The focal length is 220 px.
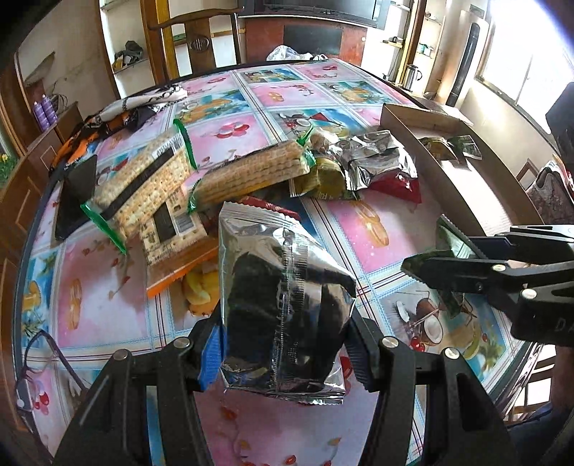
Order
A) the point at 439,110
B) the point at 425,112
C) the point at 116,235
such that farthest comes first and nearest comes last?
the point at 439,110 → the point at 425,112 → the point at 116,235

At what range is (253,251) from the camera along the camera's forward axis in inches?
3.72

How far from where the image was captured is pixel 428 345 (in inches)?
5.23

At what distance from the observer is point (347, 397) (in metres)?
0.116

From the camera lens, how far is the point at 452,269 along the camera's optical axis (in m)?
0.092

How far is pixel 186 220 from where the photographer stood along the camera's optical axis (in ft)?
0.530

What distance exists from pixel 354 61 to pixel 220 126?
6.588ft

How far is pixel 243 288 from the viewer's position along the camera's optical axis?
91 millimetres

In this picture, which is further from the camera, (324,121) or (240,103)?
(240,103)

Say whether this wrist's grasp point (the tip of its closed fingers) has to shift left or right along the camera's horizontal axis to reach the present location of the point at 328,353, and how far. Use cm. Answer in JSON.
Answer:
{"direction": "right", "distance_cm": 2.0}

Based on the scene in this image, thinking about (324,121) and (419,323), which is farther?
(324,121)

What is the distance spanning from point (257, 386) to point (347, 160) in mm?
192

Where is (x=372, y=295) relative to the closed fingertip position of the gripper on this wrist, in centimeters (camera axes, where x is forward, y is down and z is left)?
(2.5, 0.6, -6.6)

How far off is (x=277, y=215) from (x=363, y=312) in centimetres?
9.7

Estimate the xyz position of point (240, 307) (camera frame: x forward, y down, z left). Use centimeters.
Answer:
(9.0, 2.8, 1.9)

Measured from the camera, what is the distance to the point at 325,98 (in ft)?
1.114

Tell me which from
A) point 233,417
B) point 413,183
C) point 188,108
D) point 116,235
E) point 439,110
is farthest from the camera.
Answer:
point 439,110

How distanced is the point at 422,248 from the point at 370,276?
6.6 centimetres

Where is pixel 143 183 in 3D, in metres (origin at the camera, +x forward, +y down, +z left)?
(0.140, -0.044, 0.110)

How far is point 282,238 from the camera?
99 millimetres

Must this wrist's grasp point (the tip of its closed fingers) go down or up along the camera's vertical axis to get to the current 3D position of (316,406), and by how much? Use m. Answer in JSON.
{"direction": "down", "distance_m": 0.073}

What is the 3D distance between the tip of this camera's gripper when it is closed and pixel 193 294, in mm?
72

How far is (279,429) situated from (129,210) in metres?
0.189

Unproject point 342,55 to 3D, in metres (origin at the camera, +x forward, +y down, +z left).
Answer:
(1.359, -1.607, -0.488)

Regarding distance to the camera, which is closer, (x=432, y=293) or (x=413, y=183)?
(x=432, y=293)

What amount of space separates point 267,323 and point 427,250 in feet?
0.555

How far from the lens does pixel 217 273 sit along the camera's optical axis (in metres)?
0.161
